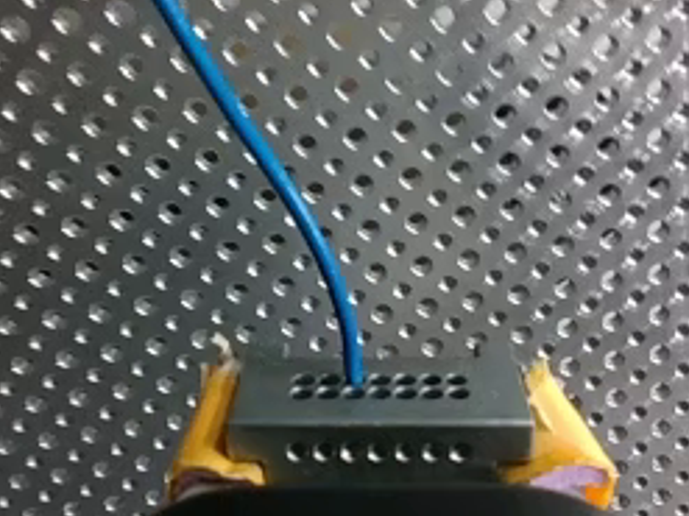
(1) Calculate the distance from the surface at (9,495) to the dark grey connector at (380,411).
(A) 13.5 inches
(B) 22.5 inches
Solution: A
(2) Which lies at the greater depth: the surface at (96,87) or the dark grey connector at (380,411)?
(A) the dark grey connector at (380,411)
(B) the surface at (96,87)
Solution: B
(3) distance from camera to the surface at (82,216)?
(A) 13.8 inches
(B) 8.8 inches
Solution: A
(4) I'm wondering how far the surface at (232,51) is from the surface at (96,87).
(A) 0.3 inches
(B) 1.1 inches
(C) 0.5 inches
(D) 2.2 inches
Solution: D
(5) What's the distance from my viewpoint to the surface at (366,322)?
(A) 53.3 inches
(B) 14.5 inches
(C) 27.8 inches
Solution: B
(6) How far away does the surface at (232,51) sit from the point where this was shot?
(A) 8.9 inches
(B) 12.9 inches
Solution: B
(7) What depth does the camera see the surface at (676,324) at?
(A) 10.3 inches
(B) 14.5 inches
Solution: B
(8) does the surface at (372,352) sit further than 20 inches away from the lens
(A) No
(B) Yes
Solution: A
